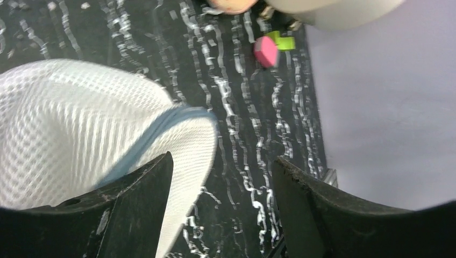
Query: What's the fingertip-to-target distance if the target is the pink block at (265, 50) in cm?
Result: Close to 31.1cm.
